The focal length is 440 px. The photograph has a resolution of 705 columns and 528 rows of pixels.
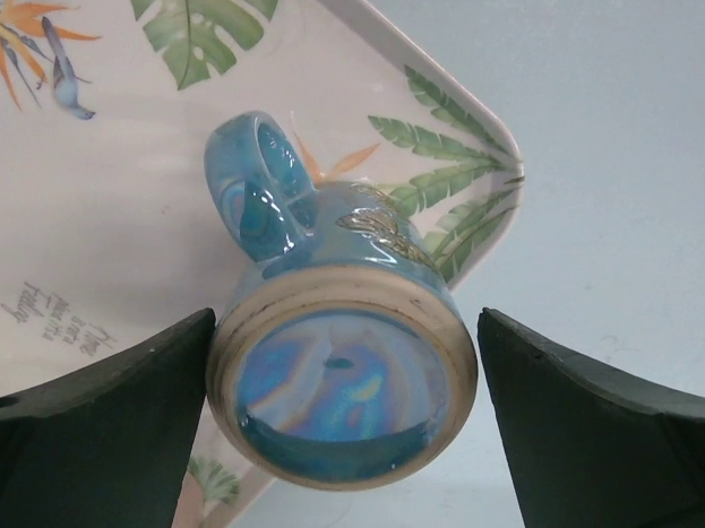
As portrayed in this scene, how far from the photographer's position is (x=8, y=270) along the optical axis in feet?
0.798

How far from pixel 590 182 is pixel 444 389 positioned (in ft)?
0.519

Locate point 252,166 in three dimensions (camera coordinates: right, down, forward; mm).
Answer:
(-30, -29, 133)

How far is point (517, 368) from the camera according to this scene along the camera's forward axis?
0.114 metres

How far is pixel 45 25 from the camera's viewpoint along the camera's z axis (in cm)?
20.0

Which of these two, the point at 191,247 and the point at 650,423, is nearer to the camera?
the point at 650,423

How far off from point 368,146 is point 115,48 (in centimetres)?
12.5

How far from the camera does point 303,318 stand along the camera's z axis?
0.114m

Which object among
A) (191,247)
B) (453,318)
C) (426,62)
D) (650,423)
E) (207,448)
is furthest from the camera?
(207,448)

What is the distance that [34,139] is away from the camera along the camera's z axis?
0.218m

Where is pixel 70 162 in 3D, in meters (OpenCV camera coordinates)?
(-0.142, -0.051, 0.221)

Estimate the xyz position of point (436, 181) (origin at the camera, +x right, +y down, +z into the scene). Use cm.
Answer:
(4.2, -4.2, 22.3)

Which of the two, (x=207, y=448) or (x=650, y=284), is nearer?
(x=650, y=284)

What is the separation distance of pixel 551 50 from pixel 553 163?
5.2 cm

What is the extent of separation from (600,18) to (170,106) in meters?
0.203

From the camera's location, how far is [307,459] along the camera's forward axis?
130mm

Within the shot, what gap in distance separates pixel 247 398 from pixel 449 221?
0.146 metres

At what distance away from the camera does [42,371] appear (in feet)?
0.875

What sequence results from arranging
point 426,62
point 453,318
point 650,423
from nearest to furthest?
point 650,423 → point 453,318 → point 426,62

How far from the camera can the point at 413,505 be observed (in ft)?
1.009

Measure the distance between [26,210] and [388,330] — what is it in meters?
0.219

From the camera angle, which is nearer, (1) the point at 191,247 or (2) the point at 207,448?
(1) the point at 191,247

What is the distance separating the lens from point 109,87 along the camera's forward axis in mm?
209
